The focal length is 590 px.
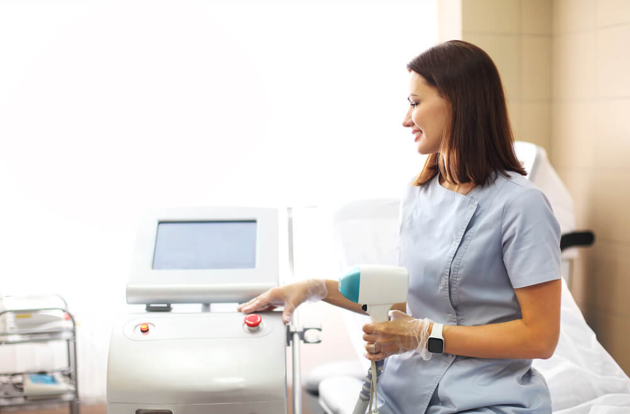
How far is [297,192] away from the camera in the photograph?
8.10ft

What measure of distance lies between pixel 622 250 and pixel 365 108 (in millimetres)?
1176

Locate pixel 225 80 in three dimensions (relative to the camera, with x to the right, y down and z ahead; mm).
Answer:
(-367, -519, 2416)

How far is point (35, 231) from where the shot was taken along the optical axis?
92.7 inches

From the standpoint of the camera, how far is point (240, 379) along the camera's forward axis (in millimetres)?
1173

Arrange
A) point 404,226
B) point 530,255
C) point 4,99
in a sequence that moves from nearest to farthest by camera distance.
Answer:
point 530,255 → point 404,226 → point 4,99

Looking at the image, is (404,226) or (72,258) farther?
(72,258)

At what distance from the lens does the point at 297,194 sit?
2469 mm

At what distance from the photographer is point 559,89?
8.62 ft

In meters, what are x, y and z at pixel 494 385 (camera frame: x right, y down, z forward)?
(0.35, 0.35, 1.14)

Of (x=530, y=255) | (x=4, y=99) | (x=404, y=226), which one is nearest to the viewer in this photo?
(x=530, y=255)

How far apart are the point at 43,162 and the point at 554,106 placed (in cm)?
220

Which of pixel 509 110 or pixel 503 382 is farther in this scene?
pixel 509 110

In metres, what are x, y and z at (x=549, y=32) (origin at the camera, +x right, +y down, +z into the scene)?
(1.05, -0.78, 2.64)

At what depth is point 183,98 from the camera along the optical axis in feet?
7.86

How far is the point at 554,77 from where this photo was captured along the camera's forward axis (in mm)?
2652

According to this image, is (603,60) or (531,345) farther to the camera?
(603,60)

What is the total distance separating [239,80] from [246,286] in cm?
130

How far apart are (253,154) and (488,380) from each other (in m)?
1.53

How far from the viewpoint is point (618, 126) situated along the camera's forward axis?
2.30 metres

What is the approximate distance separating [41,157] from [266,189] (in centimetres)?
90

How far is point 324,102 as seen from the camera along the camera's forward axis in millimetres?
2447

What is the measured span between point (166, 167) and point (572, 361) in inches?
64.6
